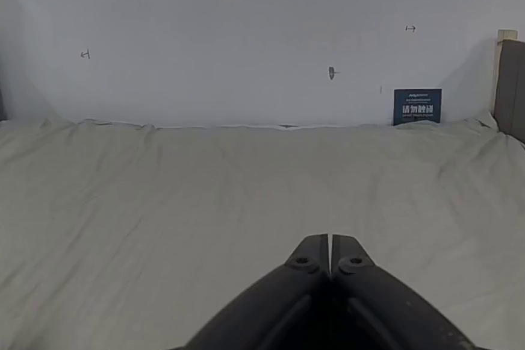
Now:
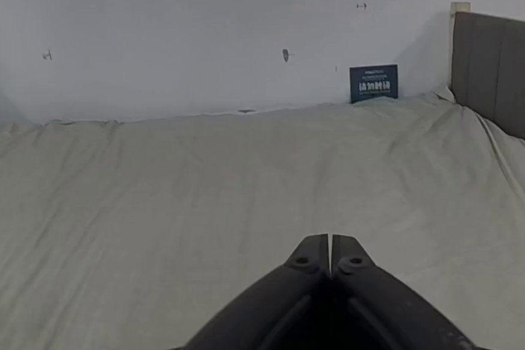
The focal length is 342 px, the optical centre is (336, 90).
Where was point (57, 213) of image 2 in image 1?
[92, 217]
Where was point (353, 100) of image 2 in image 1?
[396, 123]
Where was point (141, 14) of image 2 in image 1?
[186, 21]
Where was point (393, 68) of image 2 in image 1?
[437, 92]
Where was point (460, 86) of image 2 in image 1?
[504, 114]
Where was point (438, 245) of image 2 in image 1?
[492, 273]
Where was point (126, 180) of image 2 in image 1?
[166, 188]
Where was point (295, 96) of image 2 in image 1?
[337, 114]
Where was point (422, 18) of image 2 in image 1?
[469, 44]
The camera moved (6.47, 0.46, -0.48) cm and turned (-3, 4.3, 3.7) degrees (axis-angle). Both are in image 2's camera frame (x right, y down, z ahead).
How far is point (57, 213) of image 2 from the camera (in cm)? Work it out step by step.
In image 1: (92, 217)
Lens distortion: too large to triangulate
Depth by eye ≈ 52.4 cm
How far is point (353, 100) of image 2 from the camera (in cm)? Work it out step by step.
In image 1: (396, 123)
Lens distortion: small
Corrected for the turn = (396, 123) rotated by (3, -4.3, -3.7) degrees = (371, 102)
Disparity in x = 371 - 353 = 18 px
Pixels from centre = 371 - 336 = 35 px
Depth = (focal length · move right - pixels from centre · move ahead) / disparity = (342 · 6.47 - 35 · (-0.48)) / 18 = (2212.74 - (-16.8)) / 18 = 2229.54 / 18 = 123.9 cm
